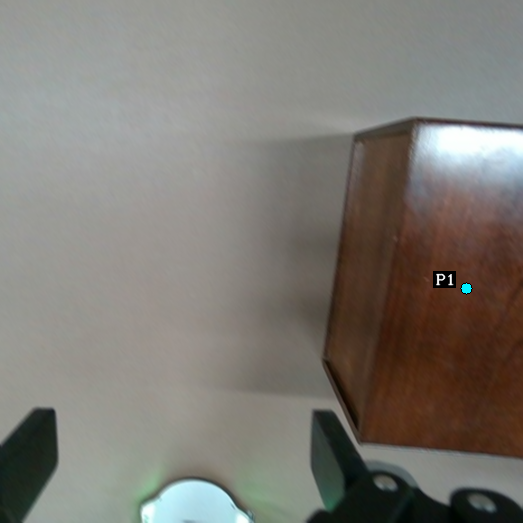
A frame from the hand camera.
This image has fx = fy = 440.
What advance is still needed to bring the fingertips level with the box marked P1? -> Close to 26.9 centimetres.
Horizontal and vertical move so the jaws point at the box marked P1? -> Needs 26.5 centimetres right and 2.0 centimetres up to point at the box marked P1.
